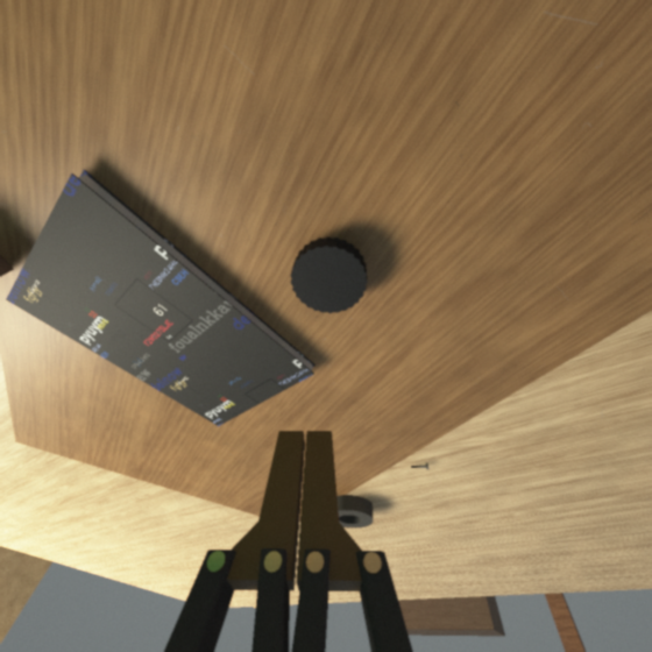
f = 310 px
what's the real distance the cap at pixel 328,275 to the book at pixel 150,307
They're about 13.4 cm apart.
I'd like the distance from the camera to the cap at pixel 328,275.
18.8 cm, roughly.
How far back from the lens is the book at pixel 150,307?
Depth: 22.1 cm.
What distance separates the point at 344,523 from the point at 522,348?
About 34.5 cm, straight-line.
Not the pixel distance, the real one: how far is the point at 96,16 from the point at 643,165?
I get 26.4 cm.
Given 63 cm, is the point at 182,402 nearer the camera than that?
Yes.
